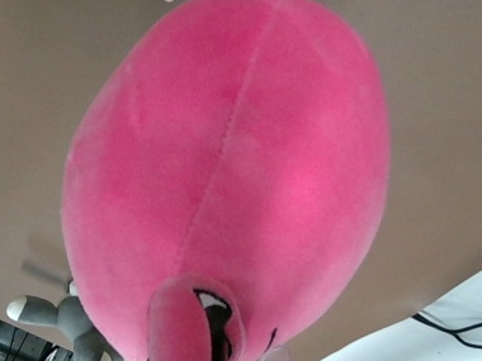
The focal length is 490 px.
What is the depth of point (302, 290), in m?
0.169
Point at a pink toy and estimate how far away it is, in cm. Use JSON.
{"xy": [225, 181], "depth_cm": 16.1}
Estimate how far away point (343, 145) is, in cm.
17.6
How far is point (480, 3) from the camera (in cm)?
43.3
